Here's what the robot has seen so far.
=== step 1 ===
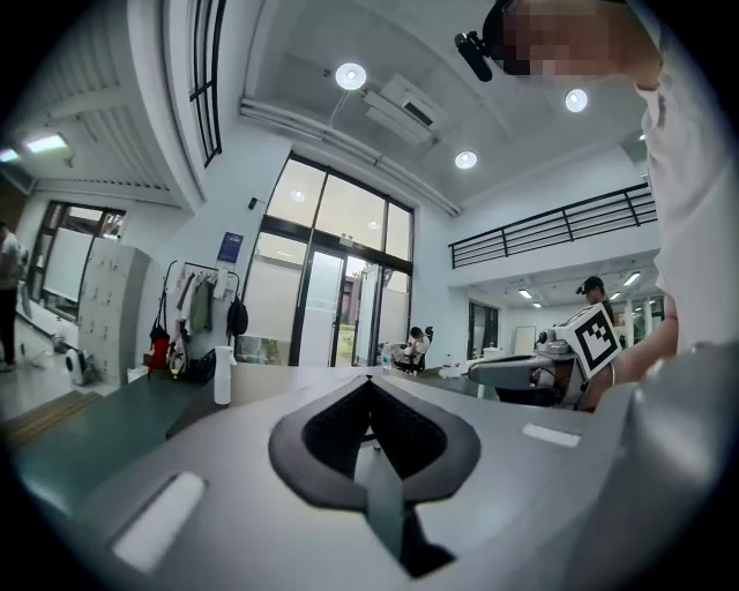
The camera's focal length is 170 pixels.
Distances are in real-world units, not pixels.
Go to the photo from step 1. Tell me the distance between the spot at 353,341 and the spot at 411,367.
1.40 m.
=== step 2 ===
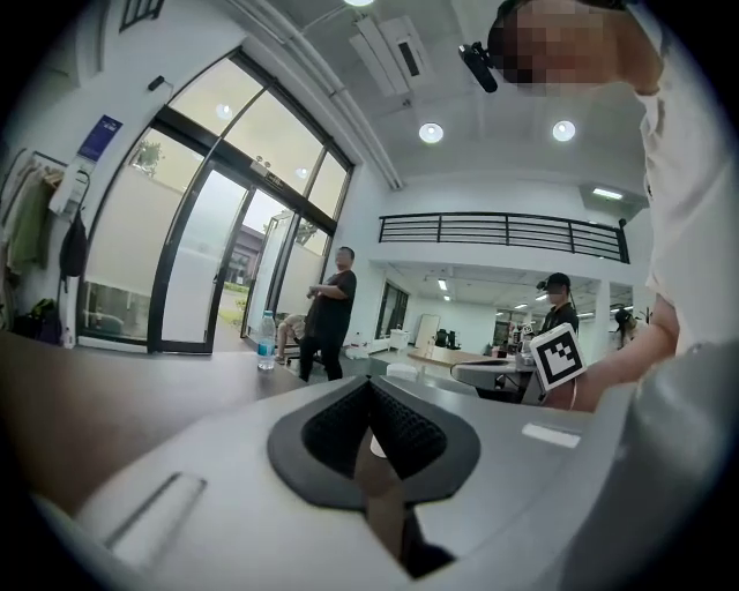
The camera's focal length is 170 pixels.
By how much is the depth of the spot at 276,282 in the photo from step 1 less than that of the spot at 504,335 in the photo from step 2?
2.74 m.
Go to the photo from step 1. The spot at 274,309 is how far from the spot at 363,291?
2.01 m.
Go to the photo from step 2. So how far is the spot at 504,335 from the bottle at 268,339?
7.40 m.
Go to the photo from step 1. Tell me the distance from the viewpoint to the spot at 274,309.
2.65 m.
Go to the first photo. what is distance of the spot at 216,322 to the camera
1.93 m.
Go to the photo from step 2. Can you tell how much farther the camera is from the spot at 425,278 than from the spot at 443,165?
1.61 m.
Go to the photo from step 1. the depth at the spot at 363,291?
4.05 m.
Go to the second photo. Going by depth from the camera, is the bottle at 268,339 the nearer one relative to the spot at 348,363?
Yes.
